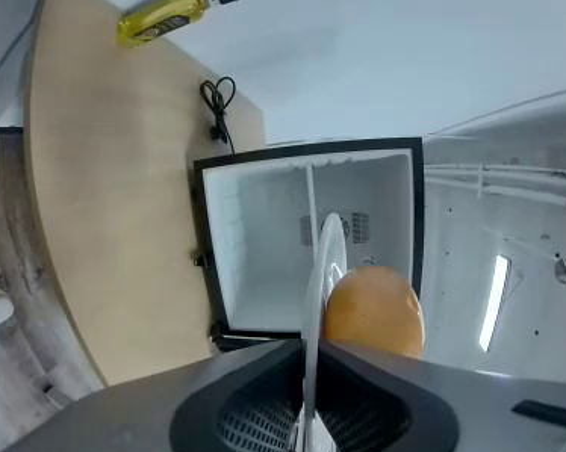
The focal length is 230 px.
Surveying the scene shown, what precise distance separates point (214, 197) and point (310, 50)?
0.448 meters

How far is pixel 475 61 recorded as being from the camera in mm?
463

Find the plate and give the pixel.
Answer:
(330,265)

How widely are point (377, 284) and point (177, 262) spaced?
15.37 inches

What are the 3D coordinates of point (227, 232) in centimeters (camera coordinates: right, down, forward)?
(-12.3, 1.3, 50.4)

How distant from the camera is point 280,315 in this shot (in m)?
0.509

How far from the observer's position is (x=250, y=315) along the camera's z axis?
513 millimetres

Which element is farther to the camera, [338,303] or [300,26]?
[300,26]

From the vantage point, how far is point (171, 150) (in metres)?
0.411

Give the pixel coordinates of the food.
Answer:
(373, 310)

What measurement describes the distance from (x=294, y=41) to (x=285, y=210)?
1.409 ft

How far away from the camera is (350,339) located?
11.2 cm

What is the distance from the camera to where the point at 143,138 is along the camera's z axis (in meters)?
0.338

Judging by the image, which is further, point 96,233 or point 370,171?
point 370,171

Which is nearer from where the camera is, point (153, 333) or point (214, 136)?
point (153, 333)

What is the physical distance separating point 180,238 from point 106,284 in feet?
0.592

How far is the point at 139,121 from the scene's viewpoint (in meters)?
0.330

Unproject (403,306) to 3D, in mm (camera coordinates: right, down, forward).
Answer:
(67, 45, 113)

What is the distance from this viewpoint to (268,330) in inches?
18.71
